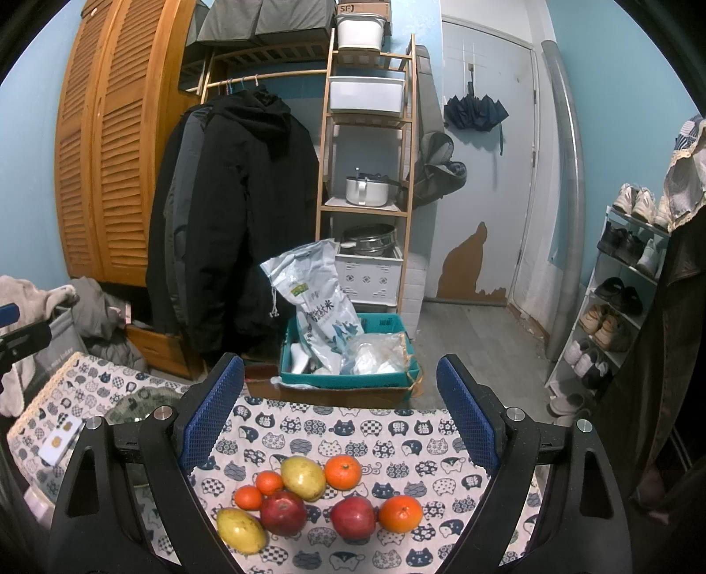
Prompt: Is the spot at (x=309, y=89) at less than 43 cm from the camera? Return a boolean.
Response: False

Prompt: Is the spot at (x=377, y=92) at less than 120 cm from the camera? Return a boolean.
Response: True

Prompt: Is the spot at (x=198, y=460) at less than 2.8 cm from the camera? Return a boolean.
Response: False

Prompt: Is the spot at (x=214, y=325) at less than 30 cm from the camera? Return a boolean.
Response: False

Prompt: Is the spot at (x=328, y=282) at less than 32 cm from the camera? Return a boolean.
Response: False

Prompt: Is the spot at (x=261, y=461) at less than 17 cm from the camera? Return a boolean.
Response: False

